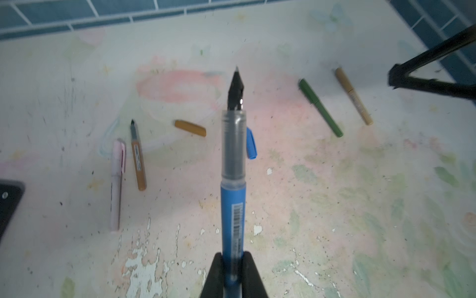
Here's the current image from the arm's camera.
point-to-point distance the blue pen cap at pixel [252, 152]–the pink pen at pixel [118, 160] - 22.1 centimetres
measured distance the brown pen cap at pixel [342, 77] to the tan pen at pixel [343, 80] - 0.8 centimetres
